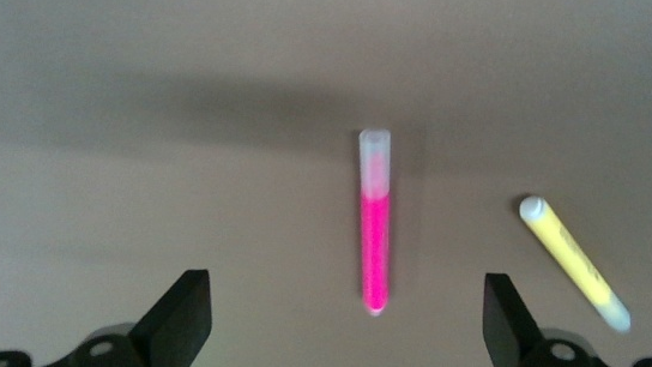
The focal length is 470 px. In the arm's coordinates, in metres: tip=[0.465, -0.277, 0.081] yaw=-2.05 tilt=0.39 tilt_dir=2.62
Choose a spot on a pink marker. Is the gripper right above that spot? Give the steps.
Pink marker: at (374, 140)
Going straight down, the gripper lands at: (358, 163)
Gap right in the image ≈ 0.009 m
Gap up in the image ≈ 0.014 m
Image right, in the arm's axes = (cos(yaw), sin(yaw)) = (cos(-2.05), sin(-2.05)) = (-0.461, -0.887)
Image up, in the arm's axes = (-sin(yaw), cos(yaw)) = (0.887, -0.461)
Move = gap right · image right + gap up · image up = 0.009 · (-0.461, -0.887) + 0.014 · (0.887, -0.461) = (0.008, -0.014) m
Target = tip + move = (0.465, -0.277) + (0.008, -0.014) = (0.473, -0.291) m
Distance to move = √(0.008² + (-0.014)²) = 0.016 m
Lined up (within 0.02 m)? 0.016 < 0.02, so yes
